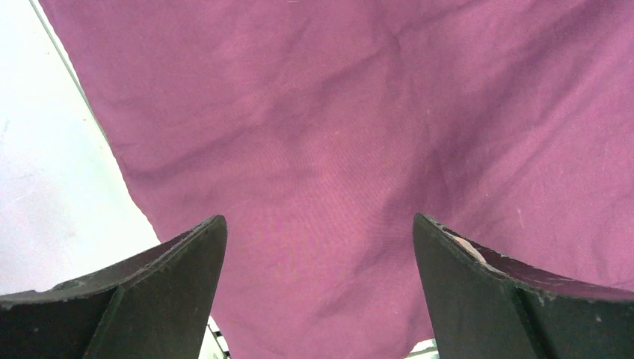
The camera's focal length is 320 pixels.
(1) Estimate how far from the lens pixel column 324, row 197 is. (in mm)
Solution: 308 millimetres
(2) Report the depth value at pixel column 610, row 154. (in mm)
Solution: 268 millimetres
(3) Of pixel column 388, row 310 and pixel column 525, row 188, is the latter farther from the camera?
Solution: no
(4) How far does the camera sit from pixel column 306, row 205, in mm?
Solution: 313 millimetres
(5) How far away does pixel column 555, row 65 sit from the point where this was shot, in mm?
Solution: 254 millimetres
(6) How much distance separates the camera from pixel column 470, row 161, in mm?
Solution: 282 millimetres
